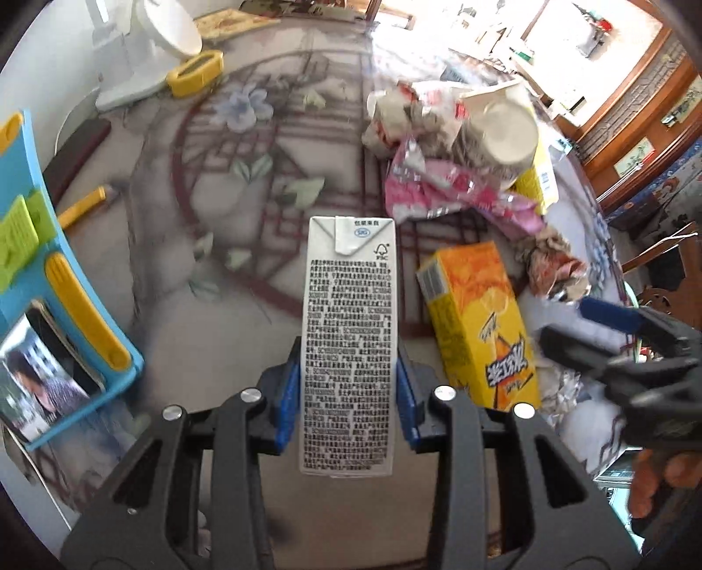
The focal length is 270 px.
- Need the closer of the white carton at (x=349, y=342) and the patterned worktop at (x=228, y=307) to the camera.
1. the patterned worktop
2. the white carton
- 2
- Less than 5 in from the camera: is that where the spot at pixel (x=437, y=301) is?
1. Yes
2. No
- 2
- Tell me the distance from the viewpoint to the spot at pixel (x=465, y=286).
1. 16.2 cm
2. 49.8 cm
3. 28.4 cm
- 1
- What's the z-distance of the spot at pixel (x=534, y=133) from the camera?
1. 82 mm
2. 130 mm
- 2
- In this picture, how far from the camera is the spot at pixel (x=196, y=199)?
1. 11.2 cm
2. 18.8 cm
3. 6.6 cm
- 2
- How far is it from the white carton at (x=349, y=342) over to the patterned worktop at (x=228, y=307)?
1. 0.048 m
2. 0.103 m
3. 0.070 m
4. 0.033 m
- 2
